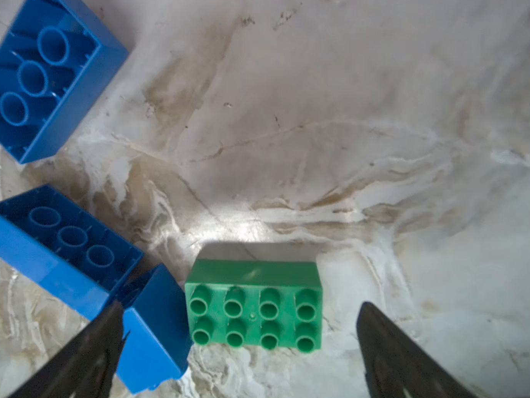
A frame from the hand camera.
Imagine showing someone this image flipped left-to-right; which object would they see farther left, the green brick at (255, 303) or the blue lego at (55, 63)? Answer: the green brick
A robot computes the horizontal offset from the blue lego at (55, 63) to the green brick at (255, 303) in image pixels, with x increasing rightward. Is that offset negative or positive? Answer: positive
